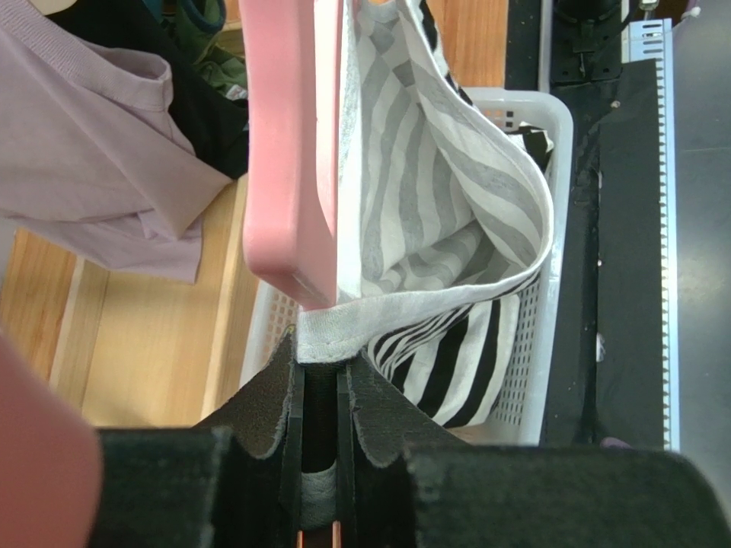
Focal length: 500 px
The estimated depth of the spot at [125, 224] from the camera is 60.2cm.
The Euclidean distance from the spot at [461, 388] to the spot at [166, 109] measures 34.8cm.
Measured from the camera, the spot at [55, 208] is 50.0cm away.
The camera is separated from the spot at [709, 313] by 48.0cm.
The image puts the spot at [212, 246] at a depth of 62.5cm.
